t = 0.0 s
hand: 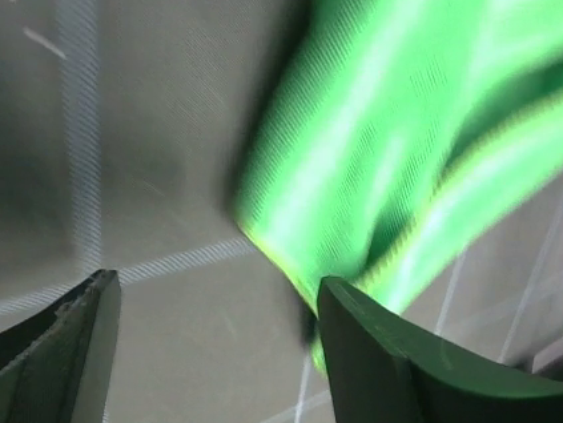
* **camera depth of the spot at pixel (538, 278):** 0.393 meters
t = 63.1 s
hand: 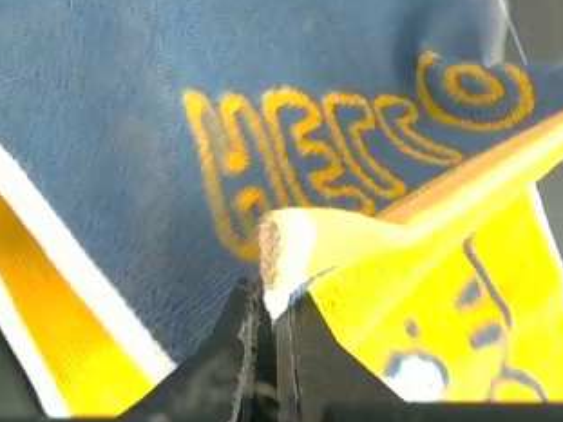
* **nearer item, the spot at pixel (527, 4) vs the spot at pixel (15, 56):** the spot at pixel (15, 56)
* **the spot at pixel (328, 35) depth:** 0.276 meters
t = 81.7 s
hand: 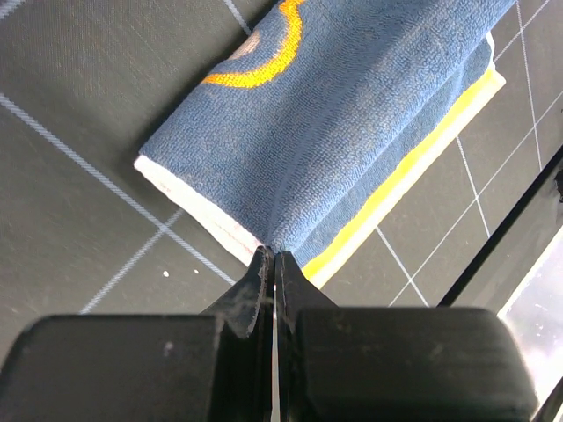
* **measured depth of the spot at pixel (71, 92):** 0.147 meters
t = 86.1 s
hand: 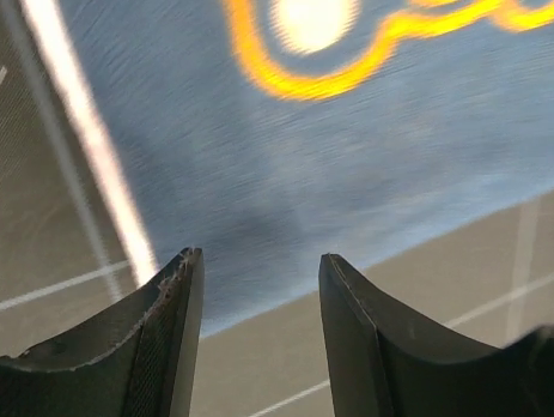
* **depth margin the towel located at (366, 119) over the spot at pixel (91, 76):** 0.030 meters
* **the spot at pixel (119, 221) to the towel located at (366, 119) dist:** 0.096 meters
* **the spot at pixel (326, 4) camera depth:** 0.146 meters
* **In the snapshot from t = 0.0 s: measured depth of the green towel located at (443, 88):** 0.196 meters
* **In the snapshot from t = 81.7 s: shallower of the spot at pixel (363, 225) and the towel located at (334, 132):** the towel located at (334, 132)
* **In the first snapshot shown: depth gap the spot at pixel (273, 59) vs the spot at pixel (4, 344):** 0.082 meters
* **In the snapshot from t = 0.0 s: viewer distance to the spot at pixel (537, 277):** 0.390 meters
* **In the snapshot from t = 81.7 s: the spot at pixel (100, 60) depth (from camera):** 0.149 meters
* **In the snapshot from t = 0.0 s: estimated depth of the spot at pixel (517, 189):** 0.255 meters
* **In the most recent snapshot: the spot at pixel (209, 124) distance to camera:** 0.154 meters
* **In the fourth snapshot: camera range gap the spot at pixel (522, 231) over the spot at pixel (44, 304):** 0.093 meters
